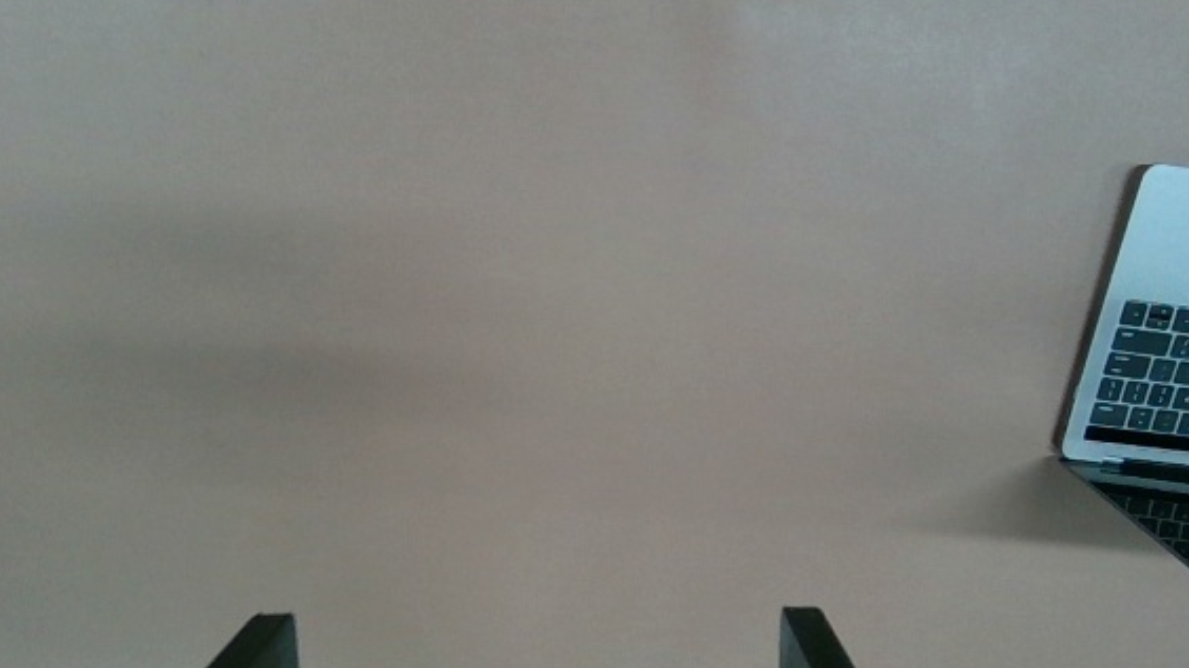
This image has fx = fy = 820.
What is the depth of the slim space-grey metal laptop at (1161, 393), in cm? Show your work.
Real size ~ 24.3 cm
Opposite edges: (1161, 165), (1161, 542)
Apparent size = 542 - 165 = 377 px
Distance = focal length * real size / apparent size = 820 * 24.3 / 377 = 52.9 cm
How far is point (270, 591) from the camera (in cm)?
59.9
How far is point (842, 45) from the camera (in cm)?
51.3
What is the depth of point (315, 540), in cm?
59.0
